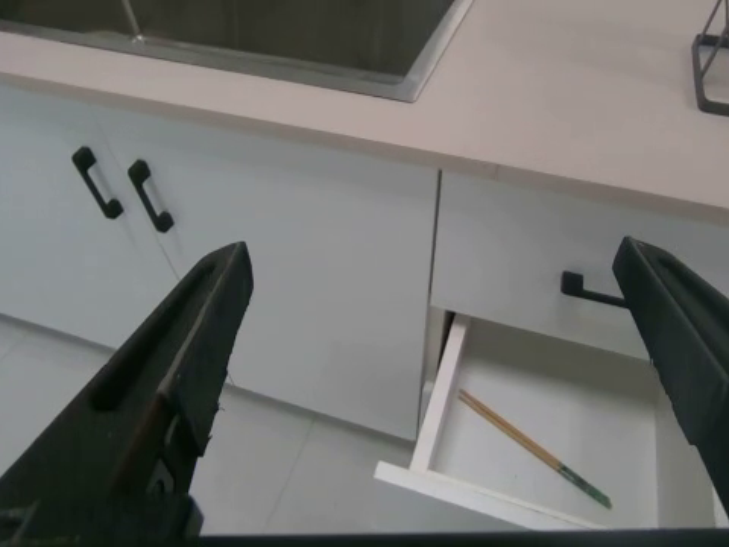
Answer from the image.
Query: distance camera the point at (621, 195)
Tell me briefly.
Result: Maybe 38.3 centimetres.
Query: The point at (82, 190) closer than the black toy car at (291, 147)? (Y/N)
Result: I can't answer that: there isn't a black toy car in the photo.
